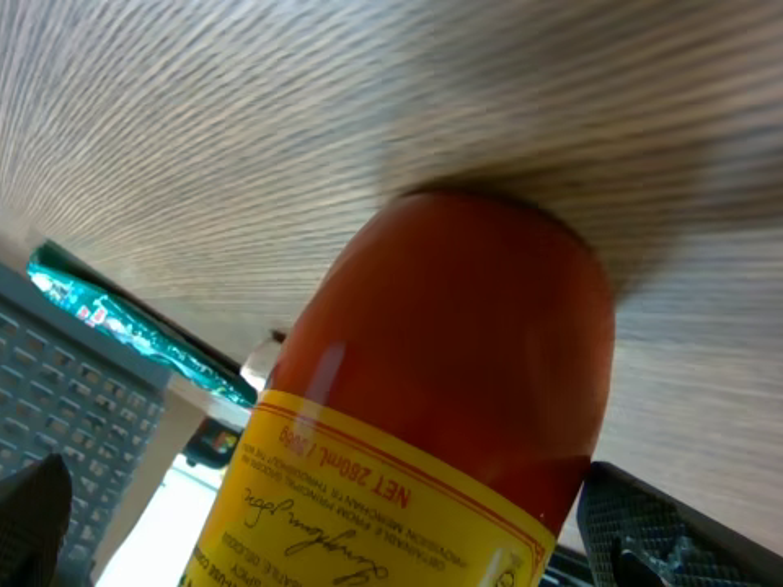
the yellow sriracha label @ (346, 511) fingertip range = 1.5 centimetres.
